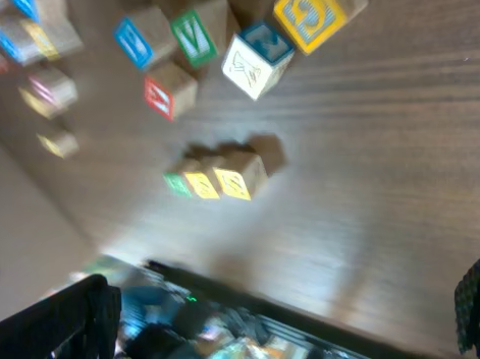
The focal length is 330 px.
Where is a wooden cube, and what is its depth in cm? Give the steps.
Location: (169, 84)
Edge pixels: (147, 73), (191, 107)
Apparent span = sqrt((191 - 147)**2 + (107 - 73)**2) = 56 px
Real span ~ 4.8 cm
Depth = focal length * real span / apparent span = 330 * 4.8 / 56 = 28.3 cm
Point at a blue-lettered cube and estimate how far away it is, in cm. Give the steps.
Location: (260, 52)
Edge pixels: (235, 83), (277, 34)
Apparent span = sqrt((277 - 235)**2 + (83 - 34)**2) = 65 px
Real span ~ 4.1 cm
Depth = focal length * real span / apparent span = 330 * 4.1 / 65 = 20.8 cm
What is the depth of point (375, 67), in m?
0.197
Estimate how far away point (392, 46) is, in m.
0.184
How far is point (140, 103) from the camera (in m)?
0.356
